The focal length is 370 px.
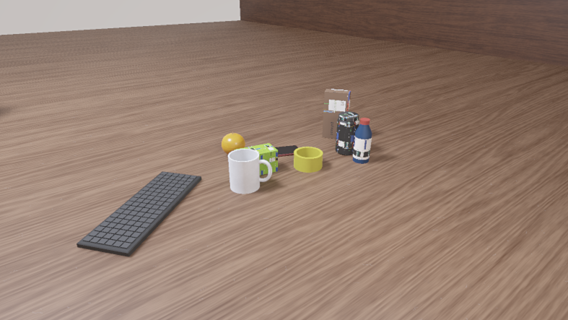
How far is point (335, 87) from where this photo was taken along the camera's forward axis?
6.881 feet

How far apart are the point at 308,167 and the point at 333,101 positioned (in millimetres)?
326

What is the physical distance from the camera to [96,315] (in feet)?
2.129

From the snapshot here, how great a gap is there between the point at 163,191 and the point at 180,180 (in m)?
0.065

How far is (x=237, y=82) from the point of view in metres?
2.177

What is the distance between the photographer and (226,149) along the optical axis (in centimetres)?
122.1

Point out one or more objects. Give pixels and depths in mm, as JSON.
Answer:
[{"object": "box", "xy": [333, 109], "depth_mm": 1351}, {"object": "jar", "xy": [346, 132], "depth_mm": 1219}, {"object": "mug", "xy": [246, 170], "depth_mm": 999}]

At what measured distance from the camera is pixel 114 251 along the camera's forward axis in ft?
2.591

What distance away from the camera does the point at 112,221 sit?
2.889ft

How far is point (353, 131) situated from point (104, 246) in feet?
2.633

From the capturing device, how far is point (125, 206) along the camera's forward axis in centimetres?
93.5

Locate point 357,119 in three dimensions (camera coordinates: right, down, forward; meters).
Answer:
(0.244, -0.134, 1.216)

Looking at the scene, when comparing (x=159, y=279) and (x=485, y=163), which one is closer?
(x=159, y=279)

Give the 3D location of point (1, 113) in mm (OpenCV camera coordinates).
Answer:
(-1263, -210, 1654)

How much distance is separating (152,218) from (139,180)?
24.4cm

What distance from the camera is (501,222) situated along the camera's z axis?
90.8cm

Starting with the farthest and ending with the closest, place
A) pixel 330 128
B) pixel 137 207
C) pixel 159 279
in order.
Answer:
pixel 330 128, pixel 137 207, pixel 159 279

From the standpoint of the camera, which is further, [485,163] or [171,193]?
[485,163]
